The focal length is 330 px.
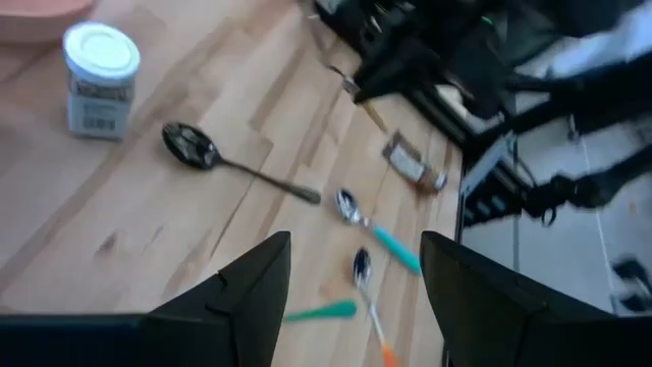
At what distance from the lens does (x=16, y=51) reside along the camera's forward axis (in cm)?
29.2

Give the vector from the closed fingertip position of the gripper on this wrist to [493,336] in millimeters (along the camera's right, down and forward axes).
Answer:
(24, 13, -41)

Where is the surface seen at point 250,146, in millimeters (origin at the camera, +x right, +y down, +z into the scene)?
(-96, -49, 403)

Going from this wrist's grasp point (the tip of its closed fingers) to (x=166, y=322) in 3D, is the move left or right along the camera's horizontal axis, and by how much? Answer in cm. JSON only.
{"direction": "left", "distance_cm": 2.9}

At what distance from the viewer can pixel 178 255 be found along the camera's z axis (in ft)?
1.04

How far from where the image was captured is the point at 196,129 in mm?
347

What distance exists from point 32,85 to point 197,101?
14.4 centimetres

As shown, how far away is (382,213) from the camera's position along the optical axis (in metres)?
0.50

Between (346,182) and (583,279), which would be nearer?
(346,182)

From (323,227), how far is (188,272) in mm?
172

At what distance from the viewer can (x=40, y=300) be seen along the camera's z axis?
0.815 feet

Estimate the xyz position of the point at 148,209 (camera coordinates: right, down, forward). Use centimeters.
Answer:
(-17.3, 2.2, 31.3)

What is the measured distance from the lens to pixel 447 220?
1.951ft

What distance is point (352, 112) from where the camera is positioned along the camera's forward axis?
53.9cm

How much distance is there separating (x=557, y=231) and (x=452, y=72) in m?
3.31

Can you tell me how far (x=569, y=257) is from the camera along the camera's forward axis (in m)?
2.86

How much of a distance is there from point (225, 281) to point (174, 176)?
0.30 m

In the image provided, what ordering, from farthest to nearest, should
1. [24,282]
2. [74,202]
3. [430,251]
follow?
1. [74,202]
2. [24,282]
3. [430,251]

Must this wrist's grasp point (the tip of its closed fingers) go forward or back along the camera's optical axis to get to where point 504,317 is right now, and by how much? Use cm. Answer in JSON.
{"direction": "back", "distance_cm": 4.4}

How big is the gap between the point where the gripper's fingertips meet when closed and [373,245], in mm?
368

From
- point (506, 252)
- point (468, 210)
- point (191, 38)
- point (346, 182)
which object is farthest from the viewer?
point (506, 252)

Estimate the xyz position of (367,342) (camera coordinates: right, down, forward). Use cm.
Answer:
(4.8, 19.3, 40.8)

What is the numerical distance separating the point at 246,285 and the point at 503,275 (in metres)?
0.06

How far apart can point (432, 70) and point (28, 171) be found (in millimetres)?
352

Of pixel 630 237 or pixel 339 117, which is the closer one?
pixel 339 117

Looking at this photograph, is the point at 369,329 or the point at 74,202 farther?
the point at 369,329

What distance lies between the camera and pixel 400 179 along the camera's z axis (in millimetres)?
553
